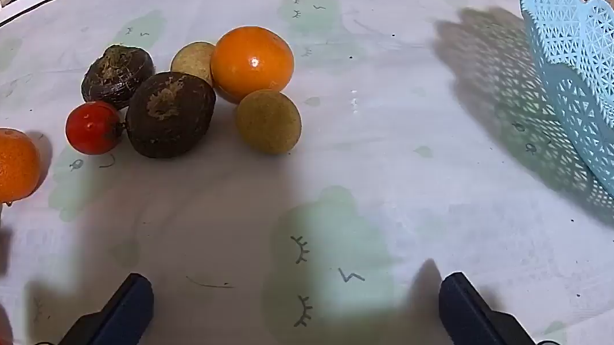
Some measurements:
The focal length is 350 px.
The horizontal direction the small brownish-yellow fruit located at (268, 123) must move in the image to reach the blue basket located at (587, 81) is right.
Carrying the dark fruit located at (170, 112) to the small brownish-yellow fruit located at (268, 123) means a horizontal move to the right in the frame.
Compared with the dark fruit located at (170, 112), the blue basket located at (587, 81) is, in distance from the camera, closer.
